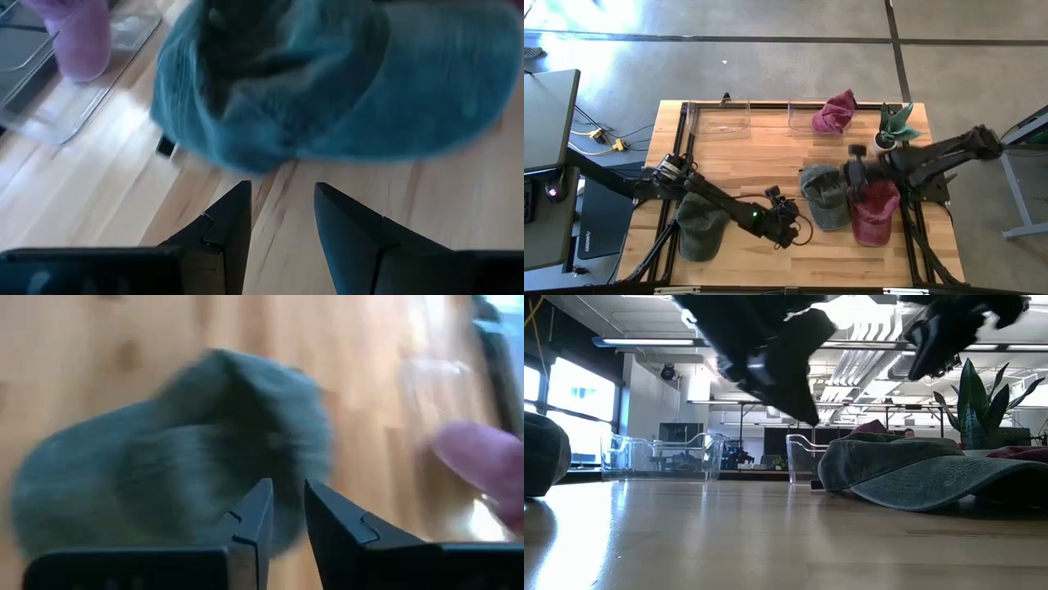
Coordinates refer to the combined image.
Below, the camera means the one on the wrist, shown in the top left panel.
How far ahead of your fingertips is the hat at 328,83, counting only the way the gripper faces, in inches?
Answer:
Approximately 2.9 in.
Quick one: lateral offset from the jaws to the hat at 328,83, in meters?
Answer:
That's 0.030 m right.
